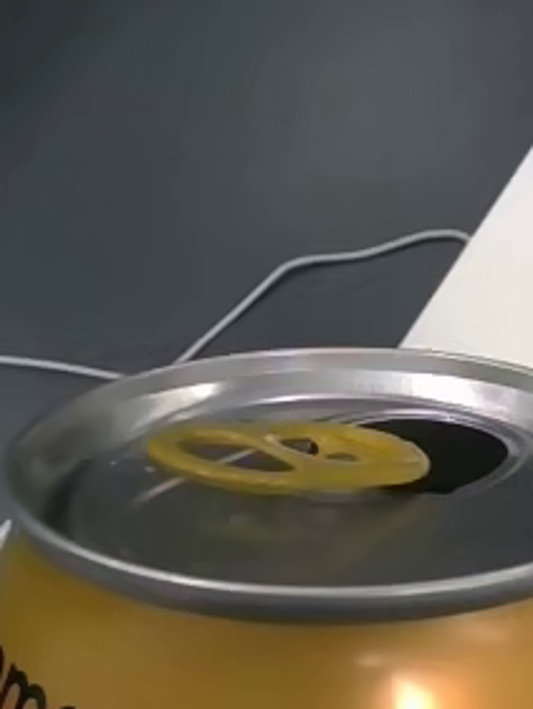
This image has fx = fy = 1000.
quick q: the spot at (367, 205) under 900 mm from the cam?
no
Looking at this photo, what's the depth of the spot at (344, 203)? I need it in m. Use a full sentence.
The spot at (344, 203) lies at roughly 1.464 m from the camera.
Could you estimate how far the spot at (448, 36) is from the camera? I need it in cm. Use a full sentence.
The distance between the lens and the spot at (448, 36) is 155.2 cm.
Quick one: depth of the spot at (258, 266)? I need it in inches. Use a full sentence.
The spot at (258, 266) lies at roughly 56.6 in from the camera.
